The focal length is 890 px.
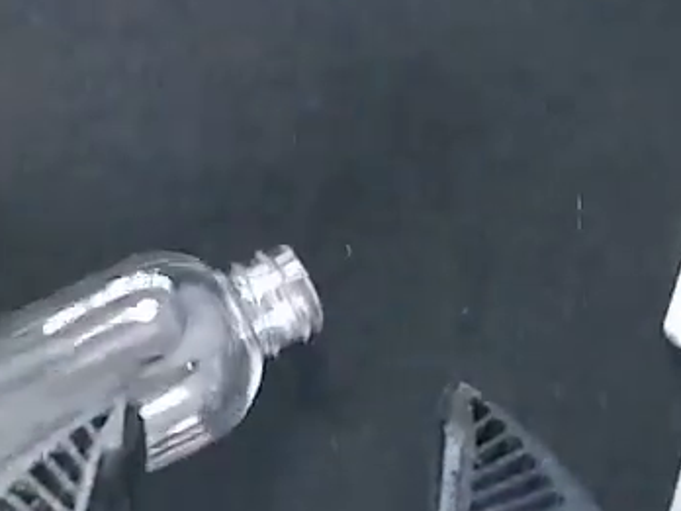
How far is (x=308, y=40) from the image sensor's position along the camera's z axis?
240 mm

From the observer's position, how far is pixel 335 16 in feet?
0.797

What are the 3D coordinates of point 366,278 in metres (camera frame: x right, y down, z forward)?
(0.006, 0.006, 0.214)

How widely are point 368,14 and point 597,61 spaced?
59 millimetres

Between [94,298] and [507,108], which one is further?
[507,108]

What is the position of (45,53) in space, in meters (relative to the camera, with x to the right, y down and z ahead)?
(-0.080, -0.055, 0.236)

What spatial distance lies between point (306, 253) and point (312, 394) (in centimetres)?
3.5

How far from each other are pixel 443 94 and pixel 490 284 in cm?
5.2

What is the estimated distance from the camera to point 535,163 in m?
0.227

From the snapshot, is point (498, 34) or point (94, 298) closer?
point (94, 298)

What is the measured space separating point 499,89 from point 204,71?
0.076 m

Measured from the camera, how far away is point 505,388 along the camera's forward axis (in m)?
0.205

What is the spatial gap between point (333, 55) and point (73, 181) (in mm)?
76

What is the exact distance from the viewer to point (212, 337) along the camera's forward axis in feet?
0.576

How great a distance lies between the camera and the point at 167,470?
0.641ft

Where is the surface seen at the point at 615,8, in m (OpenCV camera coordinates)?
(0.070, -0.063, 0.246)

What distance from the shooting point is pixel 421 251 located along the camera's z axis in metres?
0.217

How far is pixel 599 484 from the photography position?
0.650ft

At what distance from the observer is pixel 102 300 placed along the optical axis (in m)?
0.174
